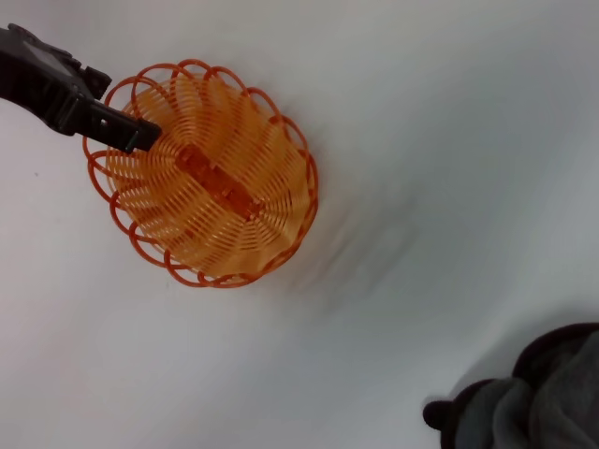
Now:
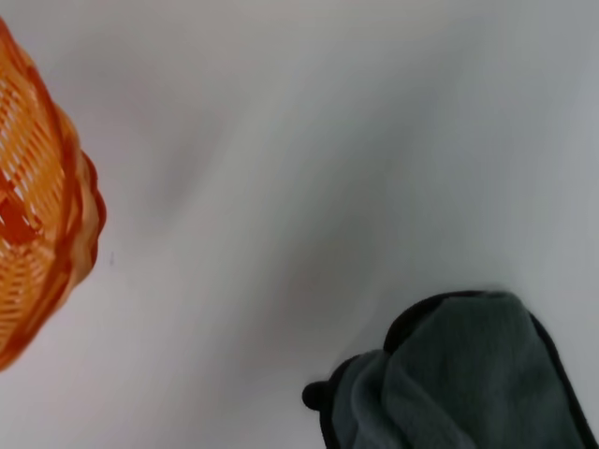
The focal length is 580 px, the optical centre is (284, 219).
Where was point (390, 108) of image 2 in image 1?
[540, 124]
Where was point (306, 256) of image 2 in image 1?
[436, 271]
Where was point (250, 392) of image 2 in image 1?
[367, 404]
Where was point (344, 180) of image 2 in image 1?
[483, 195]
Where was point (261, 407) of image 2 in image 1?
[378, 420]
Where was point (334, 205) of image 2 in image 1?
[470, 221]
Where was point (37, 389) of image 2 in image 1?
[154, 378]
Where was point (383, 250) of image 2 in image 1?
[520, 272]
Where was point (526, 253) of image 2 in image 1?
out of view
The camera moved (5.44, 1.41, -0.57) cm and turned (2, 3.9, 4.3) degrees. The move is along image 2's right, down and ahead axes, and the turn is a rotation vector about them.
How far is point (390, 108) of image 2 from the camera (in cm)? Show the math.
Match in image 1: (540, 124)
Lens distortion: small
Without the rotation = (540, 124) rotated by (-2, -3.9, -4.3) degrees = (486, 130)
Parallax in x = 486 − 390 = 96 px
Pixels from centre = 486 − 284 = 202 px
Depth = (focal length × move right − pixels from centre × move ahead) ÷ parallax = (580 × 5.44 − 202 × (-0.57)) ÷ 96 = (3155.2 − (-115.14)) ÷ 96 = 3270.34 ÷ 96 = 34.1 cm
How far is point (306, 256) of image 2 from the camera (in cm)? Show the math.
Match in image 1: (436, 271)
Lens distortion: small
Without the rotation = (436, 271) rotated by (-2, -3.9, -4.3) degrees = (399, 281)
Parallax in x = 399 − 306 = 93 px
Pixels from centre = 399 − 284 = 115 px
Depth = (focal length × move right − pixels from centre × move ahead) ÷ parallax = (580 × 5.44 − 115 × (-0.57)) ÷ 93 = (3155.2 − (-65.55)) ÷ 93 = 3220.75 ÷ 93 = 34.6 cm
